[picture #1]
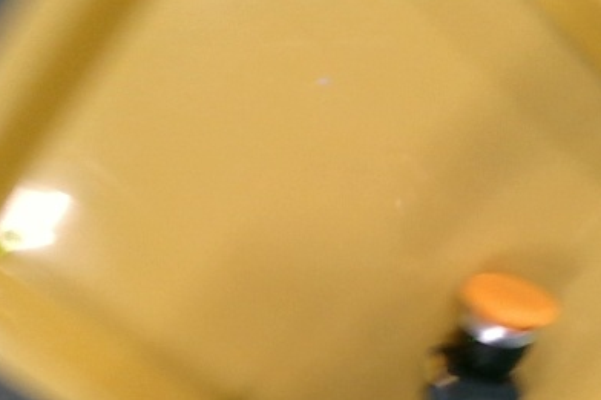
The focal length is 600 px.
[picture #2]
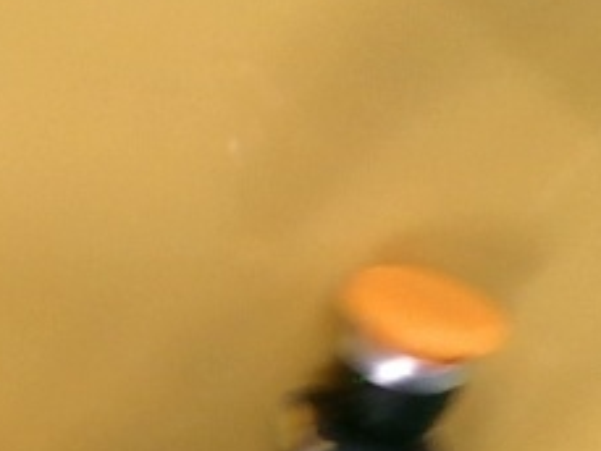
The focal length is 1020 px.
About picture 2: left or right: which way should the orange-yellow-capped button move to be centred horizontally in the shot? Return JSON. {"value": "left"}
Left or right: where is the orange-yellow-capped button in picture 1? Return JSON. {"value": "right"}
